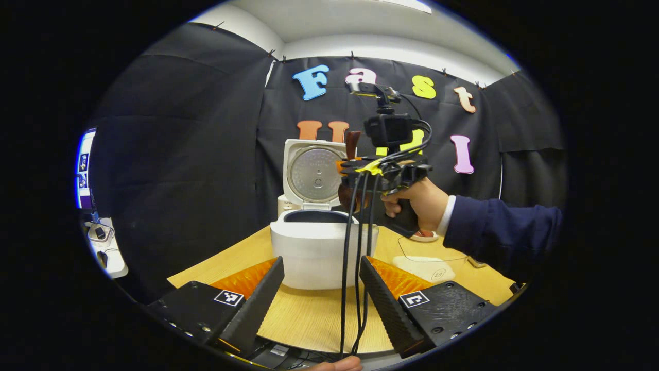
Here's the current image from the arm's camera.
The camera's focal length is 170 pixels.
Point to a rice cooker, then give the depth in centimeters.
x=318, y=247, 27 centimetres
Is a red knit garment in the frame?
no
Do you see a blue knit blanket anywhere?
no
